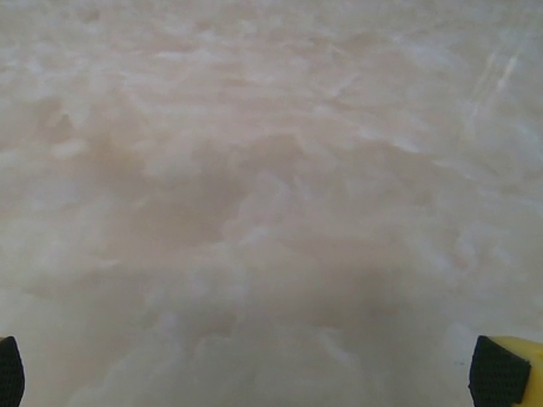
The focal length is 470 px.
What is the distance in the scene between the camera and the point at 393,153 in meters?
0.244

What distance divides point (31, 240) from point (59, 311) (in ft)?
0.125

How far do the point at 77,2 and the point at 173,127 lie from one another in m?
0.153

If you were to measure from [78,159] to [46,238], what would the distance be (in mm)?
48

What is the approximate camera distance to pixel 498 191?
23.3cm

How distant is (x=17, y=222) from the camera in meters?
0.199

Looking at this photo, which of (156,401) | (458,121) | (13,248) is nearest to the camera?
(156,401)

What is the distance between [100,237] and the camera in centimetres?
19.8

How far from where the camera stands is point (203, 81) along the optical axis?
0.270 m

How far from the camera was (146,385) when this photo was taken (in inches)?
6.37

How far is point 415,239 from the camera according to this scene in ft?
0.690

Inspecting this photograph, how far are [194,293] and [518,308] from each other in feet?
0.428

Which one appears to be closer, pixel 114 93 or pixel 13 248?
pixel 13 248

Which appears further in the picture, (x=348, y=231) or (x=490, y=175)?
(x=490, y=175)

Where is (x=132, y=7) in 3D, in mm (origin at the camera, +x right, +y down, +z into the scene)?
(-99, -140, 319)

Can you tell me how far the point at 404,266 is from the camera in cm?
20.1

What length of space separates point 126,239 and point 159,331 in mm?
45

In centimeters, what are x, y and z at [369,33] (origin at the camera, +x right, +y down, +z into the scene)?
(6.7, -11.7, 31.7)

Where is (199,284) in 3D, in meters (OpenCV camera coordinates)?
(-0.029, 0.033, 0.188)

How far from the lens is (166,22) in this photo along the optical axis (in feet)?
1.012

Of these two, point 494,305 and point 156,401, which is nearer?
point 156,401

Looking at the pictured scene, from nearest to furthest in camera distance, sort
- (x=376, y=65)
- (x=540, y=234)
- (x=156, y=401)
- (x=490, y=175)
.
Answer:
(x=156, y=401) < (x=540, y=234) < (x=490, y=175) < (x=376, y=65)

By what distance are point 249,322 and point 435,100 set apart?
0.583 feet
